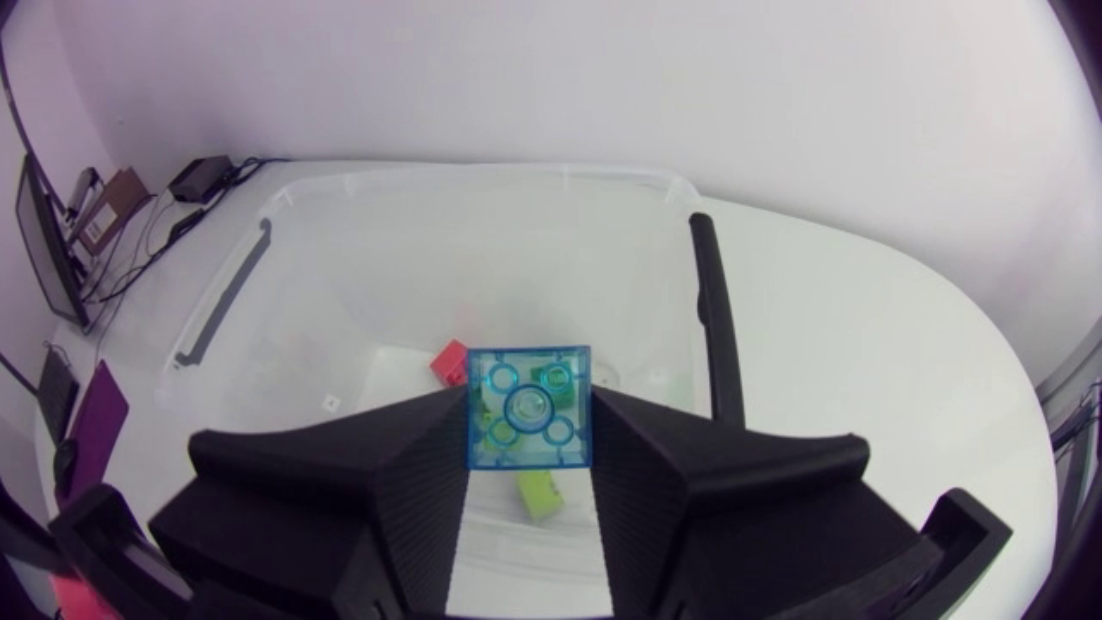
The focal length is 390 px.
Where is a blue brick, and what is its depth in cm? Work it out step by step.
Location: (529, 409)
Edges: (529, 348), (529, 469)
Apparent span = 469 - 348 = 121 px
Real span ~ 3.1 cm
Depth = focal length * real span / apparent span = 390 * 3.1 / 121 = 10.0 cm
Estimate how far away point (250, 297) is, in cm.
21.7
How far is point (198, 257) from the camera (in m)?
0.510
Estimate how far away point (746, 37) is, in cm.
29.0
